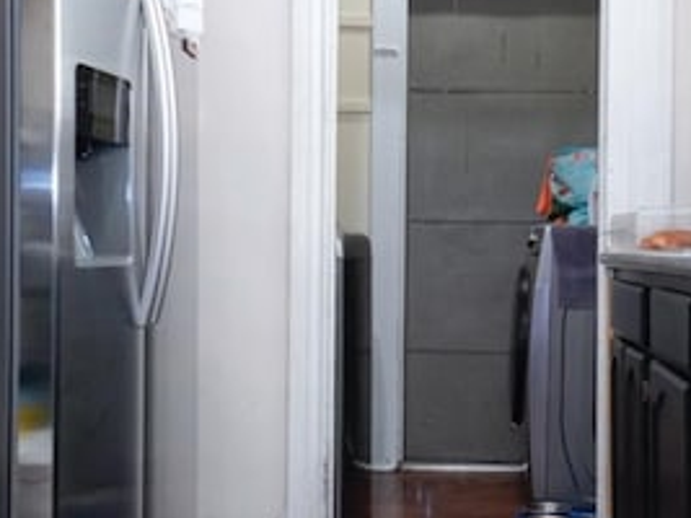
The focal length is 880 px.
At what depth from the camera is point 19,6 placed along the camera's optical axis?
62.5 inches

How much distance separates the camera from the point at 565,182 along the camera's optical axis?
3295mm

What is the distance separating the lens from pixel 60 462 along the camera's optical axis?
164cm

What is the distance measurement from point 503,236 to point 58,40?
243 cm

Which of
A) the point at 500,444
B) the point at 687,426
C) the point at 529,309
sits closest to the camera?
the point at 687,426

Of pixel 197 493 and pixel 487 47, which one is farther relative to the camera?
pixel 487 47

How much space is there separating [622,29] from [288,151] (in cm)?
102

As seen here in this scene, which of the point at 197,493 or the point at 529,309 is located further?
the point at 529,309

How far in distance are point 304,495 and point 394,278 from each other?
1.32m

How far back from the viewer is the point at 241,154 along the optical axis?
2.56 meters

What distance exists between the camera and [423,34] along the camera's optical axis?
147 inches

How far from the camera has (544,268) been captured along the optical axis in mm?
2934

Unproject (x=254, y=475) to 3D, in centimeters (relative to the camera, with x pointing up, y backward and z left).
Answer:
(-62, -256, 25)

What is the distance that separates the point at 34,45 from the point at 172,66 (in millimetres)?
464

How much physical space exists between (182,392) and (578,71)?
233 cm

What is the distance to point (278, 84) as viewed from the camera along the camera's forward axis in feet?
8.35

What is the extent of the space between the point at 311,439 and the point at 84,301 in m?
1.02

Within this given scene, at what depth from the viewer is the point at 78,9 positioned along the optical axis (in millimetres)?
1660

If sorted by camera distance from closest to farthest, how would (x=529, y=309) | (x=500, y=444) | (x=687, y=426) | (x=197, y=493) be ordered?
1. (x=687, y=426)
2. (x=197, y=493)
3. (x=529, y=309)
4. (x=500, y=444)

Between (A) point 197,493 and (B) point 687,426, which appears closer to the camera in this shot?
(B) point 687,426

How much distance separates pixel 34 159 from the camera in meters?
1.60

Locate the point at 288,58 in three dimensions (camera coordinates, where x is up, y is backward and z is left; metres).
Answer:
(0.58, -2.54, 0.15)

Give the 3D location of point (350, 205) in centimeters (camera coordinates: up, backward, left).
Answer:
(22, -370, -3)
